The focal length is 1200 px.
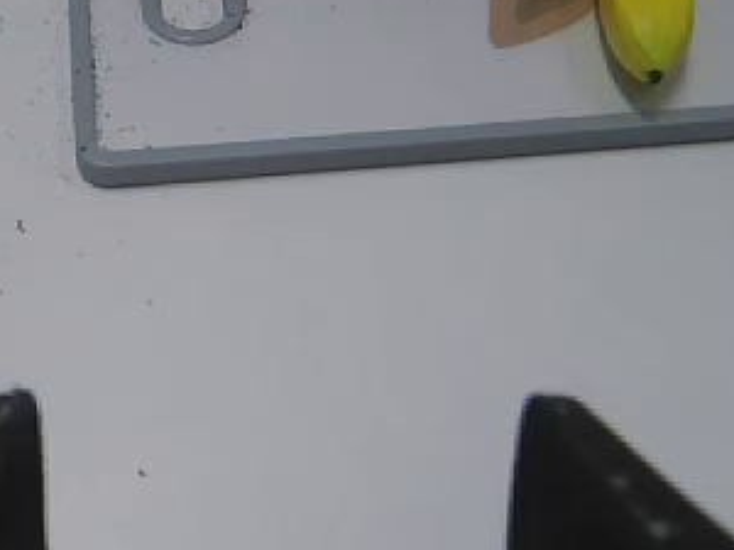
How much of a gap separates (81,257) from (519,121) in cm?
16.4

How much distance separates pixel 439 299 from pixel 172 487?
0.106 metres

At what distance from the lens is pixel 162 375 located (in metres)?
0.373

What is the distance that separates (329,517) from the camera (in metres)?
0.353

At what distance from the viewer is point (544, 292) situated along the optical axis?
1.318 feet

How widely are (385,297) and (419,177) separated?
5.2 cm

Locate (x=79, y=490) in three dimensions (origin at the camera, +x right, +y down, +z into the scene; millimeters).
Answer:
(-84, 62, 350)

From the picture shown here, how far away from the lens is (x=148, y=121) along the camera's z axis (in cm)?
42.4

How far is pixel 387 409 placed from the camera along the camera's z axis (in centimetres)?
37.3

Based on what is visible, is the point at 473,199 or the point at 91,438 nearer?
the point at 91,438

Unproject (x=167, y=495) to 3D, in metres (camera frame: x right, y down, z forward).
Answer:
(-0.058, 0.064, 0.352)

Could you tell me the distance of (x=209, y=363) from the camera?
0.377m

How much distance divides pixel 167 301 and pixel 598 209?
15.1 cm

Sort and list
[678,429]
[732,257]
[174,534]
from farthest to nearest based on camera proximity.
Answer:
[732,257]
[678,429]
[174,534]

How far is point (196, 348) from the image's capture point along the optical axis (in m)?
0.379

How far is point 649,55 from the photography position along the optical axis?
431 mm

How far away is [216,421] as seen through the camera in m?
0.366

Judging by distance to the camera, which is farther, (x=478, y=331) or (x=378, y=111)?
(x=378, y=111)

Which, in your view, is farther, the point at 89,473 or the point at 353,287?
the point at 353,287

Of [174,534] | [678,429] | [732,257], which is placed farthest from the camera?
[732,257]

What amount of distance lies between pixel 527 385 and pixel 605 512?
287 mm

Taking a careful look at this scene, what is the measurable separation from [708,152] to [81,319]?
228 mm

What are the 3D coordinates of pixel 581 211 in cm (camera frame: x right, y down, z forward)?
(7.3, -2.2, 42.1)
